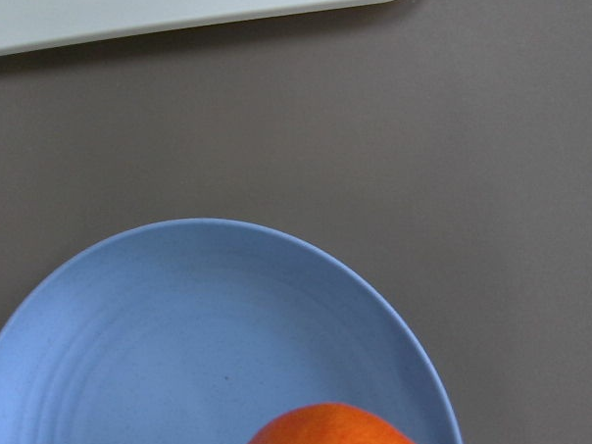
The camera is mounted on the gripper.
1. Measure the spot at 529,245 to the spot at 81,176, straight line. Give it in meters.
Close to 0.237 meters.
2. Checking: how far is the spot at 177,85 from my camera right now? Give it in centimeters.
Roughly 25.2 centimeters from the viewpoint.
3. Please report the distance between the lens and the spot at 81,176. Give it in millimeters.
253 millimeters from the camera.
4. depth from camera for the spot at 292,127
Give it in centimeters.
That's 24.0 centimeters.
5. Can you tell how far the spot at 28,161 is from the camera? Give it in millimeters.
The depth is 259 millimeters.
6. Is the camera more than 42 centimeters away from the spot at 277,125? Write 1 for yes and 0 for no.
0
